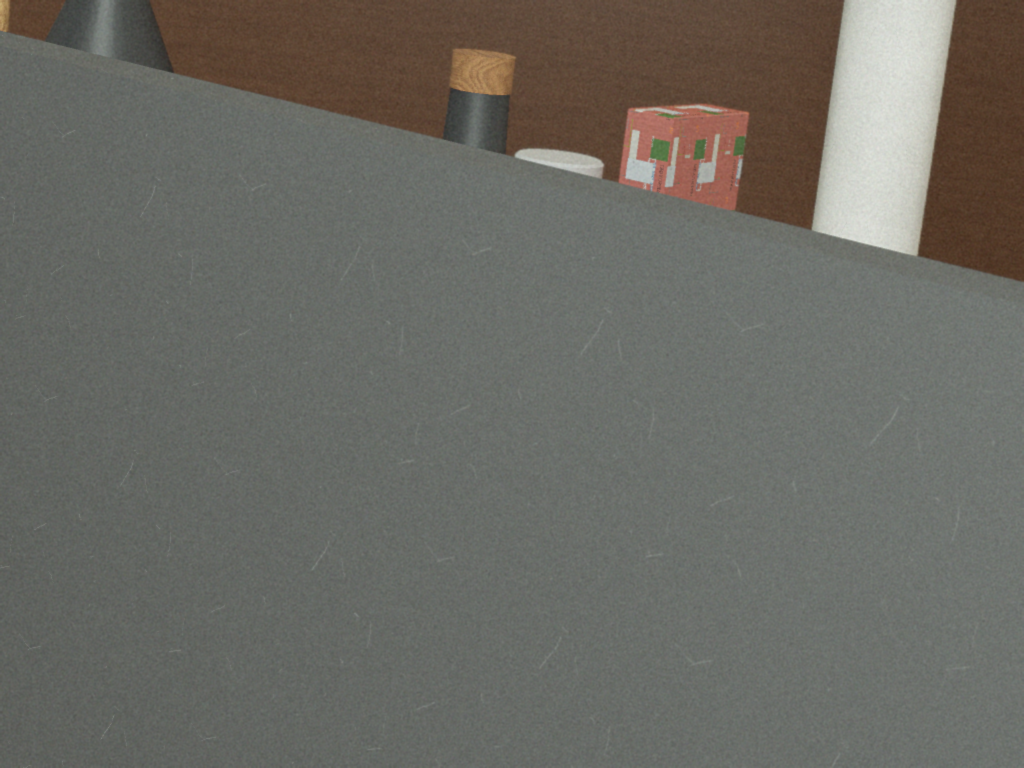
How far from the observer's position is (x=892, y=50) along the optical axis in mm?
903

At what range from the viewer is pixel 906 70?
904mm

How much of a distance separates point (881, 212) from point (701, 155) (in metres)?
0.515

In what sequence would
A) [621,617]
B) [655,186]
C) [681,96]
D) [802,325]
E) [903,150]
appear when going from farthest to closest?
[681,96] → [655,186] → [903,150] → [621,617] → [802,325]

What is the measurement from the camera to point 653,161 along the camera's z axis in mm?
1398

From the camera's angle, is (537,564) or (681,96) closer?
(537,564)

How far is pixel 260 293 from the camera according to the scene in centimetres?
50.1

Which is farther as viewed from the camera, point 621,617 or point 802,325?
point 621,617

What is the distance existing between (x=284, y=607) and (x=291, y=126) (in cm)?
11.3

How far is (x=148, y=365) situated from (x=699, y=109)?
0.956 metres

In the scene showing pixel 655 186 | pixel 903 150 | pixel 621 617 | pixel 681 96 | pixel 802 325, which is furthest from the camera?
pixel 681 96

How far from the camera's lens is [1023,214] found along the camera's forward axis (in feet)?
13.434

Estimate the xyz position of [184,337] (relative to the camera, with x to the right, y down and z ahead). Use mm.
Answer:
(-79, -11, 520)

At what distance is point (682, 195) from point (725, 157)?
0.054m

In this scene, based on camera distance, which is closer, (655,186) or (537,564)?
(537,564)

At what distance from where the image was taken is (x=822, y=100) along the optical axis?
4.064 m

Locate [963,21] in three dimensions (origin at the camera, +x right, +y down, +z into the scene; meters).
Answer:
(0.844, -0.678, 4.013)

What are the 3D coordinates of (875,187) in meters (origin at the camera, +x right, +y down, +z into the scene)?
(0.155, -0.084, 0.914)

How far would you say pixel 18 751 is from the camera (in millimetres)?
584

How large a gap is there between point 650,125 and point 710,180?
70 millimetres

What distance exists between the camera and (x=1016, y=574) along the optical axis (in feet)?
1.256

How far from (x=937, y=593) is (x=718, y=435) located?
0.054 metres

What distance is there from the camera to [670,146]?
4.558ft
